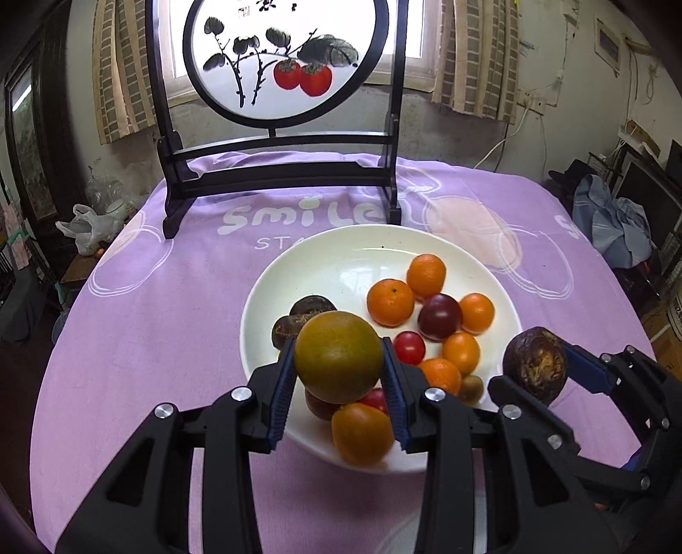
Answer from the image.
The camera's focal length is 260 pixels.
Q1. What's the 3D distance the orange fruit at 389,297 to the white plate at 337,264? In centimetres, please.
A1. 8.4 centimetres.

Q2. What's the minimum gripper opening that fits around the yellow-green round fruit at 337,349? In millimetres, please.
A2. 36 millimetres.

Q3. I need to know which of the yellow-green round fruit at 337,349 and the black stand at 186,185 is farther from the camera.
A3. The black stand.

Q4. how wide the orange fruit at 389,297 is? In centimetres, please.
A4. 4.3 centimetres.

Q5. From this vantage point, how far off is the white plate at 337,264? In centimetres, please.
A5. 28.8 centimetres.

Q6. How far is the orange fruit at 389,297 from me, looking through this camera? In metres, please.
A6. 0.225 metres.

